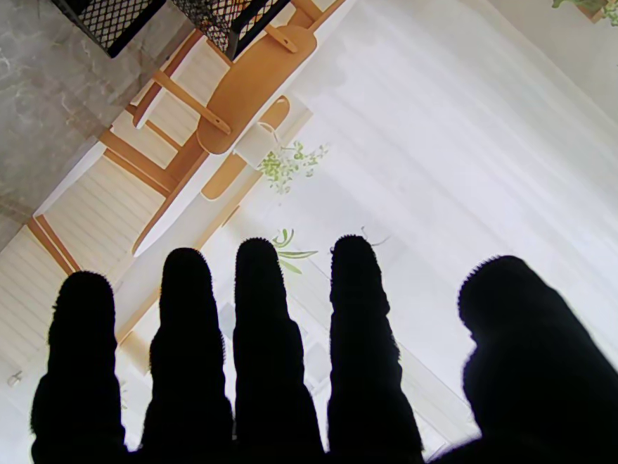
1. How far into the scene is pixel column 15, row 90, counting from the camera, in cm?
24.5cm
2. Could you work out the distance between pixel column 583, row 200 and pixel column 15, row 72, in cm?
54.0cm
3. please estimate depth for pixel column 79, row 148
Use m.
0.410m
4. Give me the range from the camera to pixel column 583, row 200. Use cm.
44.4cm
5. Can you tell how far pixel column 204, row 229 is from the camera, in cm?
45.2cm
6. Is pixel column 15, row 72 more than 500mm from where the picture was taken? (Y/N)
N
